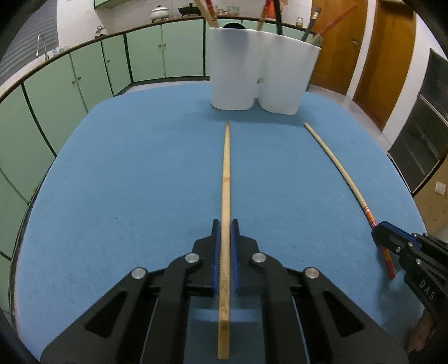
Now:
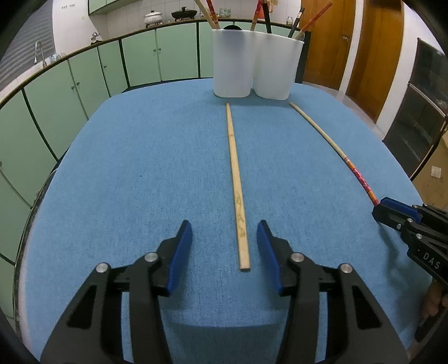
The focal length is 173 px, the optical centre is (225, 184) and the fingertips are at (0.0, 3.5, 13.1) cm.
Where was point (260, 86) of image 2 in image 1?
[266, 96]
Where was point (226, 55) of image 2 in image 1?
[225, 57]
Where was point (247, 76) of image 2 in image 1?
[250, 84]
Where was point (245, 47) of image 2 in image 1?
[249, 49]
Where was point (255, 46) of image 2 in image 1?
[261, 49]
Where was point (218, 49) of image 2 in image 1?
[216, 51]
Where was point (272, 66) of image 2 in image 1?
[281, 73]
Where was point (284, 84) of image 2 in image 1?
[294, 95]
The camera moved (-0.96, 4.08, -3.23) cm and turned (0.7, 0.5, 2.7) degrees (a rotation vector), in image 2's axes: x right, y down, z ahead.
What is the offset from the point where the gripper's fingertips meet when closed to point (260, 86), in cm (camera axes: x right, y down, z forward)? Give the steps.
Match in image 1: (266, 96)
Lens distortion: too large to triangulate
Estimated depth ≈ 26.6 cm
Right of the camera ≈ 6.3 cm
Down from the camera ≈ -17.3 cm
From the fingertips = (right, down, depth) - fingertips = (6.3, -17.3, 26.6) - (0.0, 3.5, 13.1) = (6.3, -20.8, 13.5) cm
Is that point where the fingertips would close? no
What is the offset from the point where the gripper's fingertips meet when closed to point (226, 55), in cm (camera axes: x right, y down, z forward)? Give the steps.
Match in image 1: (225, 57)
Lens distortion: too large to triangulate
Estimated depth ≈ 20.8 cm
Right of the camera ≈ 0.2 cm
Down from the camera ≈ -19.6 cm
From the fingertips = (right, down, depth) - fingertips = (0.2, -19.6, 20.8) - (0.0, 3.5, 13.1) = (0.2, -23.1, 7.7) cm
Is that point where the fingertips would close? no
